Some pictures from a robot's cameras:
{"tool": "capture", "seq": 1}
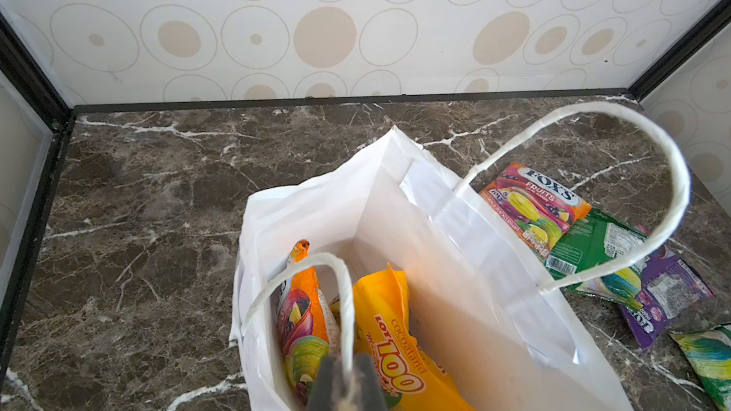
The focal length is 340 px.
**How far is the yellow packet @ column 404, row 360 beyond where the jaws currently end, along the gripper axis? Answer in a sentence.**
In the gripper's forward direction, the gap from the tips to the yellow packet @ column 404, row 360 measures 13.2 centimeters.

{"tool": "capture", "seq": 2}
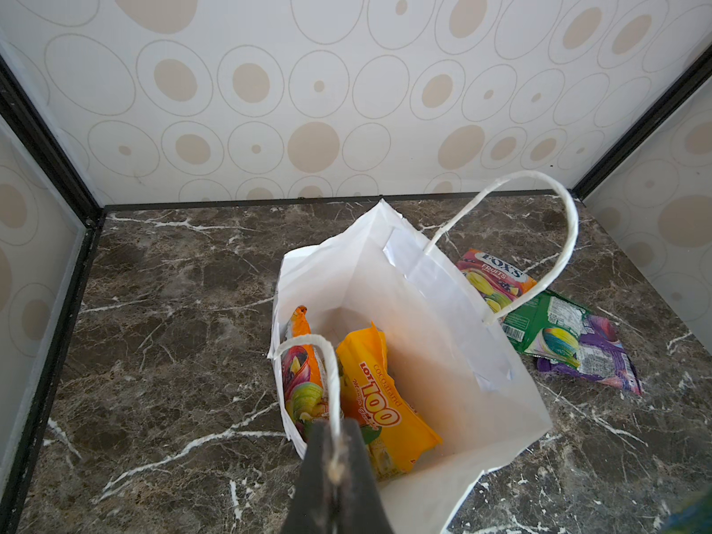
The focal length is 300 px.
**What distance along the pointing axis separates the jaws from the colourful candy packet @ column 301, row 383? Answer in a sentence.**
The remaining forward travel before the fingers are even with the colourful candy packet @ column 301, row 383 is 16.9 centimeters.

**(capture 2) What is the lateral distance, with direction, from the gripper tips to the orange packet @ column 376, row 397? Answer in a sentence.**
The lateral shift required before the jaws line up with the orange packet @ column 376, row 397 is 4.7 centimeters to the right.

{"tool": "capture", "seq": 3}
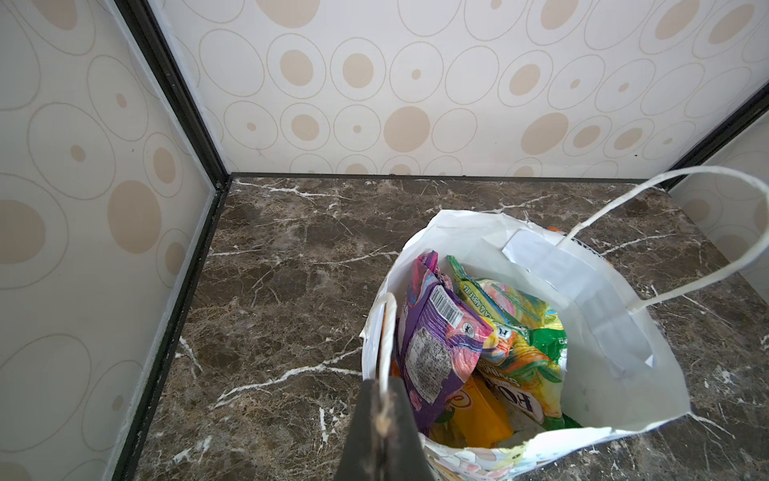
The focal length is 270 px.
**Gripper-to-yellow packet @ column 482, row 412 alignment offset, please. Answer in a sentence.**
Getting the TCP in line with the yellow packet @ column 482, row 412 takes 9.8 centimeters to the right and 16.3 centimeters down.

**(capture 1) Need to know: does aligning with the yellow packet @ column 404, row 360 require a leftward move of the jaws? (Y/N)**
N

